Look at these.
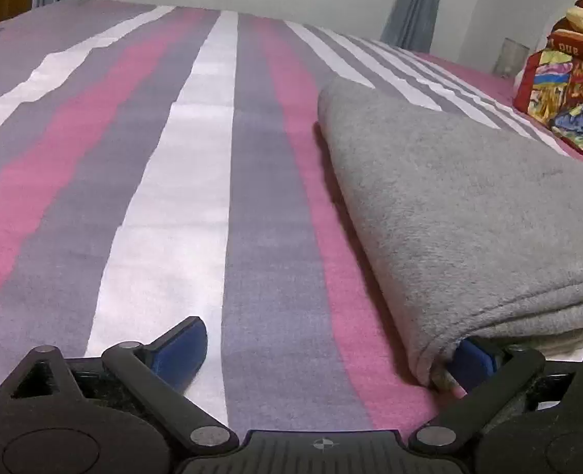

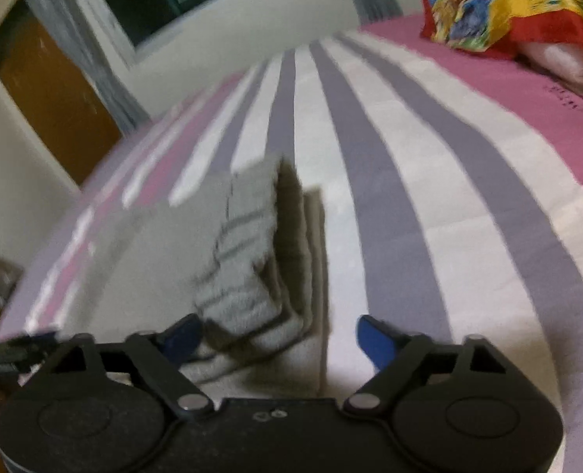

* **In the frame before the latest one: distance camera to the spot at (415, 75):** 724 mm.
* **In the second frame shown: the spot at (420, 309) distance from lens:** 156 mm.
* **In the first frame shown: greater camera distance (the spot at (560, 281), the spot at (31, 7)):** The spot at (31, 7).
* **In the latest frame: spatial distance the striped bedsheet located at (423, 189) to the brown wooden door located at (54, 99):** 2366 mm.
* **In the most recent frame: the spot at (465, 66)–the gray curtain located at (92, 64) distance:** 2010 mm.
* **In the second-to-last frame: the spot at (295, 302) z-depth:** 158 mm.
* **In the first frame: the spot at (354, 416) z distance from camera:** 121 mm.
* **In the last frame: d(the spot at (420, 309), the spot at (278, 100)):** 475 mm.
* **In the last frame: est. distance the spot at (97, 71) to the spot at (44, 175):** 967 mm.
